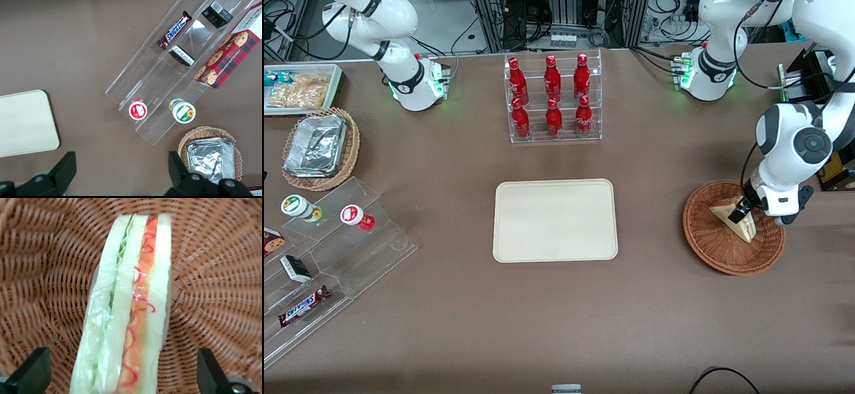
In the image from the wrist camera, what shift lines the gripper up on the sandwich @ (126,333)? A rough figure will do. Right: 0.00m, up: 0.02m.
